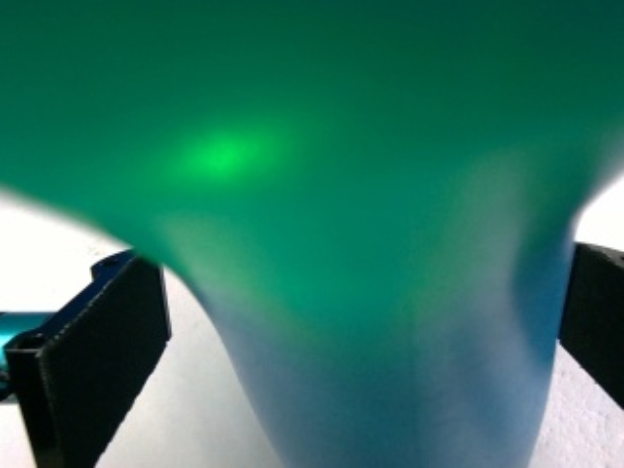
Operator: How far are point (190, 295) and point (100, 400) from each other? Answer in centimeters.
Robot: 11.9
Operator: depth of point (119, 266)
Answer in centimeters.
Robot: 8.4
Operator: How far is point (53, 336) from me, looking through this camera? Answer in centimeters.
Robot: 6.2
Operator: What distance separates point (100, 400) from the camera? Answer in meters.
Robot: 0.071
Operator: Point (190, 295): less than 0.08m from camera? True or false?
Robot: false
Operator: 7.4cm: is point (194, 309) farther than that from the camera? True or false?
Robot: true
